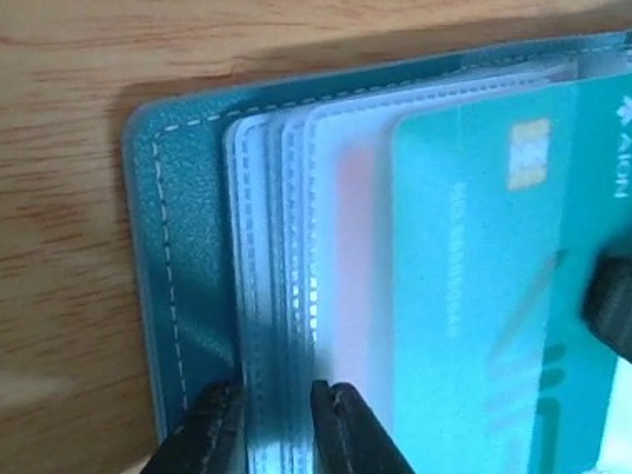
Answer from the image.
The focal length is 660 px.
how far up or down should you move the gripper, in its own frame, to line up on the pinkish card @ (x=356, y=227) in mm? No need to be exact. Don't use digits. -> Up twenty-eight millimetres.
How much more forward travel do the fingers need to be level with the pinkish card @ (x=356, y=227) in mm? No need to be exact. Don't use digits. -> Eight millimetres.
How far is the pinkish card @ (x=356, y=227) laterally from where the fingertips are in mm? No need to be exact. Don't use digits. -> Right ten millimetres.
